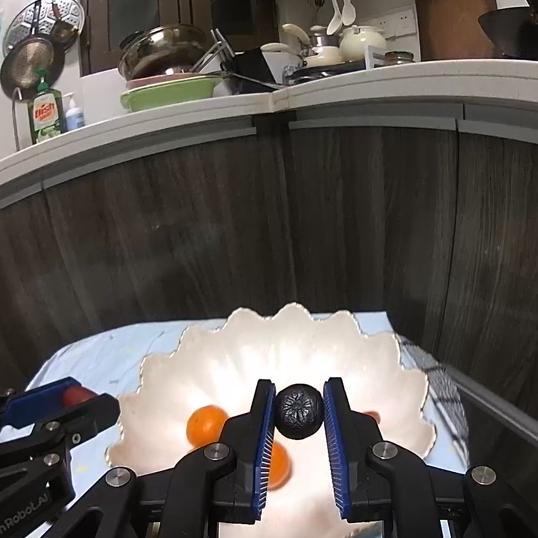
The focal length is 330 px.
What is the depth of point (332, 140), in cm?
46.7
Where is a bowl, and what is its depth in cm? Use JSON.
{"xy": [214, 366], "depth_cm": 36.6}
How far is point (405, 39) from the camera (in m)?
0.752
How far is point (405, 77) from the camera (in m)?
0.289
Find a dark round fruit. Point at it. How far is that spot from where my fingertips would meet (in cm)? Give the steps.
Where the fingertips would meet: pixel (300, 391), depth ≈ 12.9 cm
Dark round fruit: pixel (297, 405), depth ≈ 11.2 cm
Ahead = object depth − fingertip depth = 11.2 − 12.9 = -1.7 cm
Right of the fingertips ≈ -0.1 cm
Down from the fingertips ≈ 0.0 cm
Total distance = √(ahead² + right² + down²) = √((-1.7)² + (-0.1)² + 0.0²) = 1.7 cm
